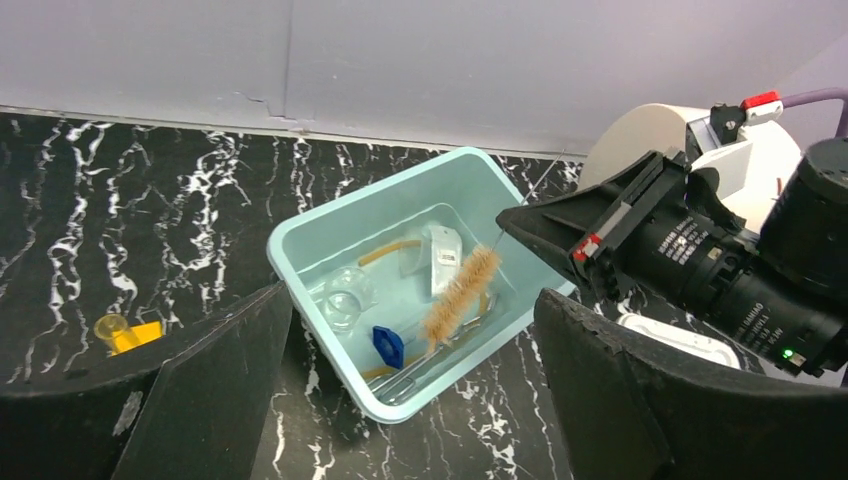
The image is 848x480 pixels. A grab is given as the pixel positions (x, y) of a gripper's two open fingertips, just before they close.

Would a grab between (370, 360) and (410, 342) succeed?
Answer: Yes

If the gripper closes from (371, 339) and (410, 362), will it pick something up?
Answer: No

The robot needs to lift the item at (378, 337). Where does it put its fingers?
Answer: [[361, 356], [414, 340]]

